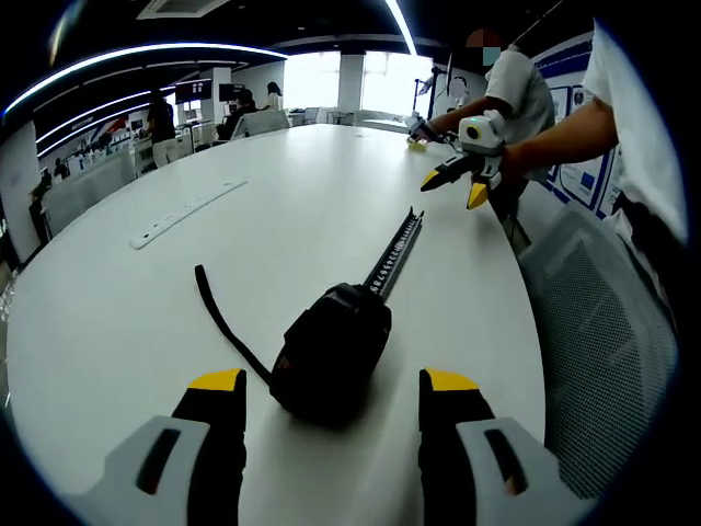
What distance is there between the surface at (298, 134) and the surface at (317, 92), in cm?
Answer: about 517.2 cm
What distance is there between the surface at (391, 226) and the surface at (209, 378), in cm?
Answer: about 32.3 cm
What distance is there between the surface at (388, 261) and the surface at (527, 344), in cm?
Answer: about 19.8 cm
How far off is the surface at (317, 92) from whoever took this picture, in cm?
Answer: about 462.7 cm
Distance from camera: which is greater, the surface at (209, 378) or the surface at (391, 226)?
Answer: the surface at (391, 226)
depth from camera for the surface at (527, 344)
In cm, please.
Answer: about 18.7 cm
